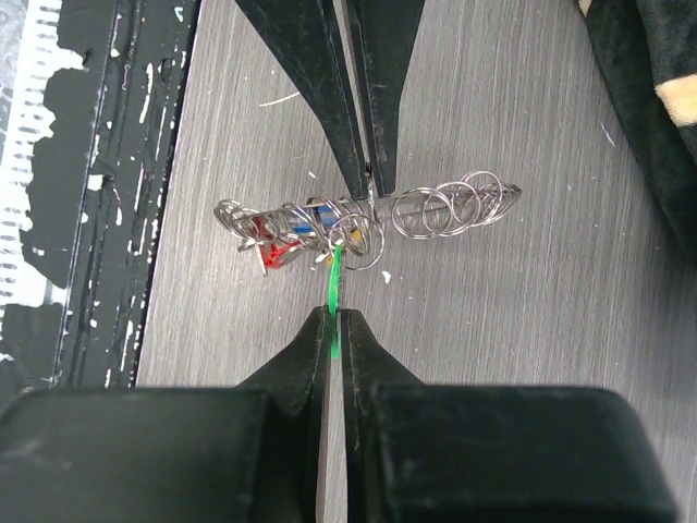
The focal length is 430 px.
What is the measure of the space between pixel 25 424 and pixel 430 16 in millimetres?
425

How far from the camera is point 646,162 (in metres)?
0.37

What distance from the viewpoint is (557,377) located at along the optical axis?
1.245 ft

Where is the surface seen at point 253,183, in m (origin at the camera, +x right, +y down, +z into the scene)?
(-0.075, -0.069, 0.358)

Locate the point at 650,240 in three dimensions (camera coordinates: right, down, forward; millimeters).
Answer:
(283, -24, 389)

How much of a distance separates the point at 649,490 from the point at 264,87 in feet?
1.25

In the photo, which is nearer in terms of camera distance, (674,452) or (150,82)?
(150,82)

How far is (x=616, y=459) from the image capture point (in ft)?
0.10

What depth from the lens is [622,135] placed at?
0.39 meters

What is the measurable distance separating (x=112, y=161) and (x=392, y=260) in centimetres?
24.5

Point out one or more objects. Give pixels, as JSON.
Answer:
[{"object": "green-headed key", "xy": [337, 281]}]

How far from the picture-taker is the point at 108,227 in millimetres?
346

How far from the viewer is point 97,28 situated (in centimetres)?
34.6

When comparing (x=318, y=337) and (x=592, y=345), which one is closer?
(x=318, y=337)

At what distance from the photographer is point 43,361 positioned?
339 mm

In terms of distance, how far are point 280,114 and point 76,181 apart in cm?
17.4

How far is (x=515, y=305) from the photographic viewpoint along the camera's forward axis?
1.236ft

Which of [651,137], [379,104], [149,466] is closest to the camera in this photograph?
[149,466]
